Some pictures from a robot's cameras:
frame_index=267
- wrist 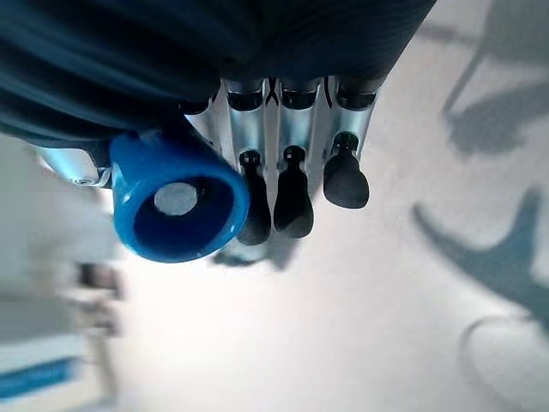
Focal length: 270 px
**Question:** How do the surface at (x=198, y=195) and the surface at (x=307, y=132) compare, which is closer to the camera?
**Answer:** The surface at (x=198, y=195)

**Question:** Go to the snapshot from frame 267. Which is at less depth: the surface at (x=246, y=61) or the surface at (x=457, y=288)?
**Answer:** The surface at (x=246, y=61)

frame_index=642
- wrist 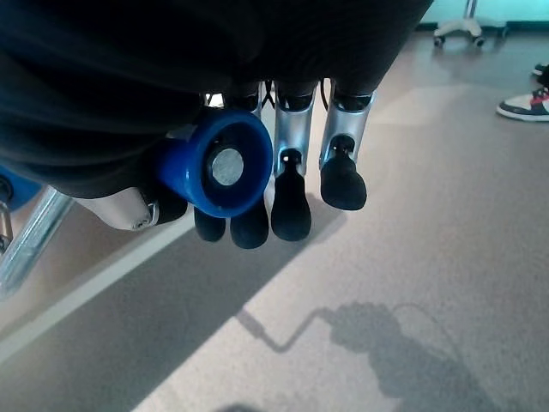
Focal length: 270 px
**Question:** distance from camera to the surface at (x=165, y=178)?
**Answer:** 8.2 centimetres

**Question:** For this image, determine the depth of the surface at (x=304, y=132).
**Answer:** 13.3 centimetres

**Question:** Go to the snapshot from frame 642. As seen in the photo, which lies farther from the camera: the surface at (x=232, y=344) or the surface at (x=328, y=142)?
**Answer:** The surface at (x=232, y=344)

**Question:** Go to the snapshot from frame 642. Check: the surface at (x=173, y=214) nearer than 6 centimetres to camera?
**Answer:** No

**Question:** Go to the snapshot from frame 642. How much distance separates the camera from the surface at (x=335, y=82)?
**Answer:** 9.8 centimetres

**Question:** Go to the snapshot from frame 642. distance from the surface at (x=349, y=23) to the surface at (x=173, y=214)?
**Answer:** 7.7 centimetres

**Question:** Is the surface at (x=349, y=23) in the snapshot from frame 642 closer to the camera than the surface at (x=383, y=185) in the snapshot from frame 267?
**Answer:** Yes

